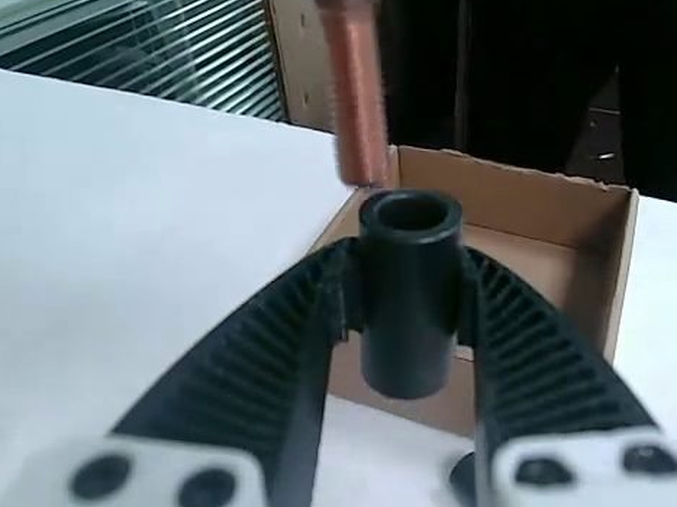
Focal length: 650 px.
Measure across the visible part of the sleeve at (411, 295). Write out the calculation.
Actual span ≈ 4.5 cm
Edge pixels: (411, 189), (411, 399)
Span in pixels = 399 - 189 = 210 px
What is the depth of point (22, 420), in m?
0.31
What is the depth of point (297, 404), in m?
0.09
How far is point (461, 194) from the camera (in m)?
0.43
